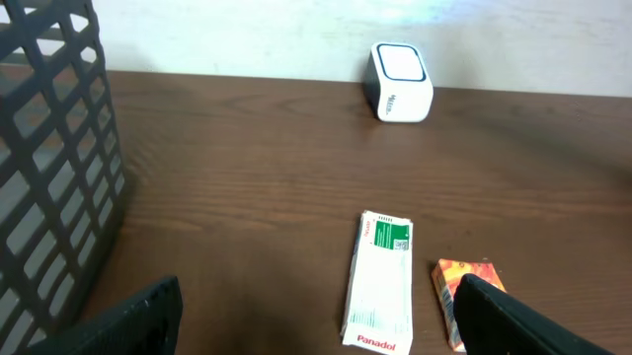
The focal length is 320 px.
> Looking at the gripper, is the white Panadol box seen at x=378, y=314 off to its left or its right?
right
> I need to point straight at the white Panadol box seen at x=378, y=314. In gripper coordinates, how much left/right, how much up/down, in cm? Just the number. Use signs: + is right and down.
[5, 14]
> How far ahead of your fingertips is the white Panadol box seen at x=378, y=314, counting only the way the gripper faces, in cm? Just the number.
11
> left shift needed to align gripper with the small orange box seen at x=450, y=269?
No
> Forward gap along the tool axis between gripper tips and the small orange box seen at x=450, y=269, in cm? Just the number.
15
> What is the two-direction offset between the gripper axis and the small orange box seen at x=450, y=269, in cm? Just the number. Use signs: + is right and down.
[12, 13]
